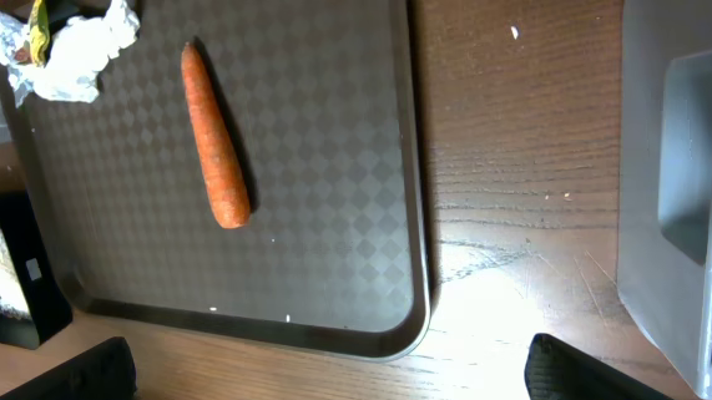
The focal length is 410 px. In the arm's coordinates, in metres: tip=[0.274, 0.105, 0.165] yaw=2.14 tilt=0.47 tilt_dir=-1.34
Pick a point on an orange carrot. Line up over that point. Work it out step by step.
Orange carrot: at (228, 198)
Spot straight below the gripper: (448, 207)
Error right in the picture ≈ -0.152 m
Error up in the picture ≈ -0.005 m (measured in the arm's xy plane; from this camera angle, the point appears above the landing spot)
Picture right, in the arm's axes = (cos(yaw), sin(yaw)) = (cos(2.14), sin(2.14)) = (-0.539, 0.842)
Picture up, in the arm's axes = (-sin(yaw), cos(yaw)) = (-0.842, -0.539)
Move = error right · picture right + error up · picture up = -0.152 · (-0.539, 0.842) + (-0.005) · (-0.842, -0.539) = (0.086, -0.125) m
Goal = tip + move = (0.274, 0.105) + (0.086, -0.125) = (0.360, -0.020) m
Length of the move = √(0.086² + (-0.125)²) = 0.152 m
Already lined up (within 0.02 m)? 0.152 ≥ 0.02, so no
